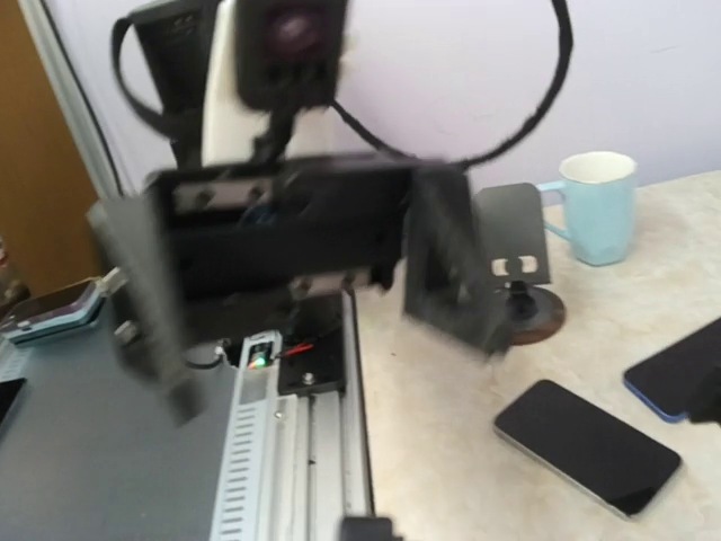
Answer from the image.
Operator: Judge whether point (602,432) lies more than 20 centimetres away from the camera.
Robot: yes
Operator: Judge whether point (135,43) lies more than 140 centimetres away from the camera.
Robot: no
Operator: Judge whether point (121,112) lies more than 100 centimetres away from the camera.
Robot: no
